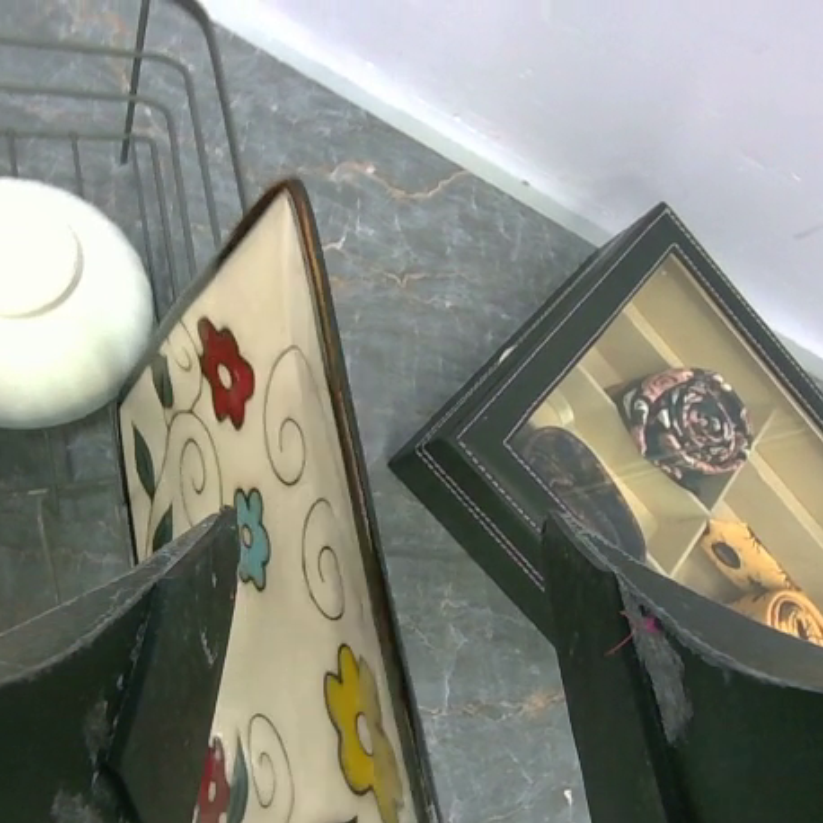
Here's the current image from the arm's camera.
Question: Distance of the dish rack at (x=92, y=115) from the gripper fingertips, in cm? A rough figure will do. Leave out the unit.
Answer: 37

Question: Camera view: the square flower-patterned plate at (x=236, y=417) left or right of the gripper?
Answer: left

Question: Right or left: which way to slide the gripper toward the white bowl at (x=13, y=292)?
Answer: left

Question: What's the remaining forward stroke to the white bowl at (x=13, y=292), in cm? A rough figure will do. Leave out the unit.
Answer: 15

Question: Along the gripper's pointing direction, would the square flower-patterned plate lie beyond a 5 cm advance? Write 1 for yes and 0 for no.
Answer: 1

